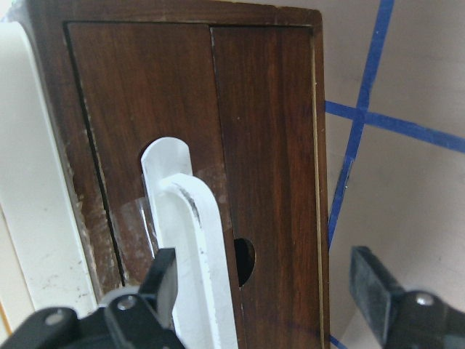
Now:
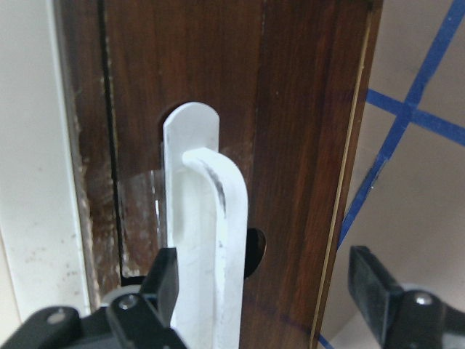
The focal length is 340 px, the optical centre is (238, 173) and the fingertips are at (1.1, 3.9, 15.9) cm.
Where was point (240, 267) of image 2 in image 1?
[224, 270]
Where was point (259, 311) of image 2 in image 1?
[261, 316]
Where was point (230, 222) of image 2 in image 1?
[206, 230]
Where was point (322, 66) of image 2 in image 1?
[276, 89]
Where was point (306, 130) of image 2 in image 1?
[272, 145]
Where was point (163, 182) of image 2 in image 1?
[149, 207]
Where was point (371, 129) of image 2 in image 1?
[334, 135]
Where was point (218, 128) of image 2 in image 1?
[189, 155]
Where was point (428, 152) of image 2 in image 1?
[385, 147]
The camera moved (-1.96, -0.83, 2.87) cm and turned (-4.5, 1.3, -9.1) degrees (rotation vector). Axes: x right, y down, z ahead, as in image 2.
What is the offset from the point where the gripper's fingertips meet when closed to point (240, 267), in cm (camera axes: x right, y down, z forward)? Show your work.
In image 1: (224, 270)
Lens distortion: small
Without the rotation = (224, 270) rotated by (4.5, -1.3, 9.1) degrees = (204, 238)
Parallax in x = 204 - 240 = -36 px
Pixels from centre = 204 - 238 = -34 px
Depth = (focal length · move right - pixels from centre · move ahead) / parallax = (340 · (-1.96) - (-34) · 2.87) / (-36) = (-666.4 - (-97.58)) / (-36) = -568.82 / (-36) = 15.8 cm
Right of the camera = (x - centre x) · depth / focal length = (240 - 238) · 15.8 / 340 = 0.1 cm
Down from the camera = (y - centre y) · depth / focal length = (267 - 173) · 15.8 / 340 = 4.4 cm
Offset = (right, down, depth) - fingertips = (0.1, 4.4, 15.8) - (1.1, 3.9, 15.9) = (-1.0, 0.5, -0.1) cm
Between the fingers? yes
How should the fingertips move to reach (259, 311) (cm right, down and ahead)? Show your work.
In image 1: (261, 316)
Lens distortion: small
Without the rotation = (261, 316) rotated by (4.5, -1.3, 9.1) degrees = (233, 287)
Parallax in x = 233 - 259 = -26 px
Pixels from centre = 233 - 238 = -5 px
Depth = (focal length · move right - pixels from centre · move ahead) / parallax = (340 · (-1.96) - (-5) · 2.87) / (-26) = (-666.4 - (-14.35)) / (-26) = -652.05 / (-26) = 25.1 cm
Right of the camera = (x - centre x) · depth / focal length = (259 - 238) · 25.1 / 340 = 1.6 cm
Down from the camera = (y - centre y) · depth / focal length = (311 - 173) · 25.1 / 340 = 10.2 cm
Offset = (right, down, depth) - fingertips = (1.6, 10.2, 25.1) - (1.1, 3.9, 15.9) = (0.5, 6.3, 9.2) cm
Between the fingers? no
